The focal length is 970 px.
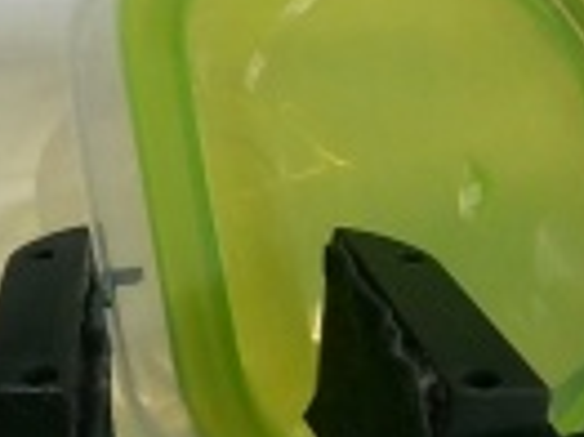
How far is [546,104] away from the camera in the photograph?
0.162 metres

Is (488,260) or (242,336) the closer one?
(242,336)

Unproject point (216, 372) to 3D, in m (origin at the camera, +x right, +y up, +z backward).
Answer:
(-0.009, -0.018, -0.111)

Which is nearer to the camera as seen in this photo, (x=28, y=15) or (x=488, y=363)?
(x=488, y=363)

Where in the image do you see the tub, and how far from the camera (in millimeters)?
(394, 127), 153 millimeters

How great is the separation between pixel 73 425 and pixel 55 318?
0.012 meters

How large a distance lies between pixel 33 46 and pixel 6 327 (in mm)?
119

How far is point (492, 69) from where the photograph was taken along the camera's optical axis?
0.160 metres

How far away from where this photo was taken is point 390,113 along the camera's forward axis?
0.153 m

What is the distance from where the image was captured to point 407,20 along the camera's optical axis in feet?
0.509

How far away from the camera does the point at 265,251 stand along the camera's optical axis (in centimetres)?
12.9

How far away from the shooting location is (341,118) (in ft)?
0.485

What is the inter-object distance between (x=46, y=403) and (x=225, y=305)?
0.042 meters

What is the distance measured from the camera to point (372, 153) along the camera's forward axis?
0.150m

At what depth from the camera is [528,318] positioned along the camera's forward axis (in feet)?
0.505

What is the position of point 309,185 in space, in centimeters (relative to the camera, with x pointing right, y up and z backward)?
(0.2, 0.5, -14.1)

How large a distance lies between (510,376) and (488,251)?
0.075 metres
